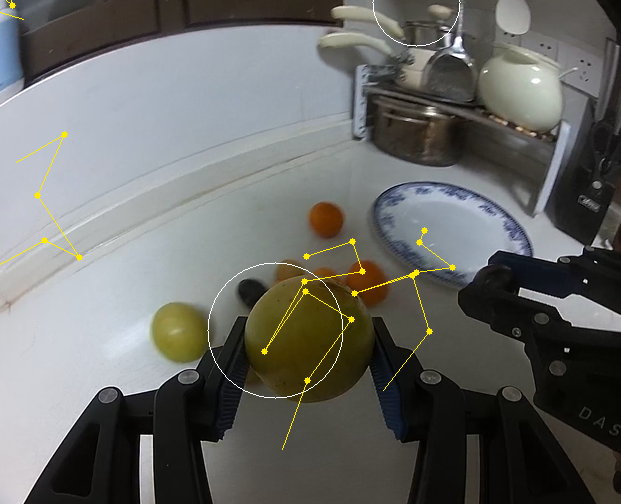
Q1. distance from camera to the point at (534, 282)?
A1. It's roughly 11.5 cm from the lens.

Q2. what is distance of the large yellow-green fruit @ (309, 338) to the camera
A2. Roughly 8.2 cm.

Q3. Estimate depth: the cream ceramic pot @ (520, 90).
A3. 27.3 cm from the camera.

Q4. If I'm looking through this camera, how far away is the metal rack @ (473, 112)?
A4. 36.1 cm or so.

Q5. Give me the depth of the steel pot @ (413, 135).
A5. Looks like 44.8 cm.

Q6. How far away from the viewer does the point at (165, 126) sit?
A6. Around 32.1 cm.

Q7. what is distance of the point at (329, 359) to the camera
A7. It's roughly 8.2 cm from the lens.

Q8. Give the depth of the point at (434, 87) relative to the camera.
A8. Its depth is about 38.7 cm.

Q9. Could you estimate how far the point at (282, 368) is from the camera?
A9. 8.1 cm or so.

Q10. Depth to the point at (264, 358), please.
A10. It's about 8.5 cm away.

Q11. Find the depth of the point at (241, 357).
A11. Looks like 9.0 cm.

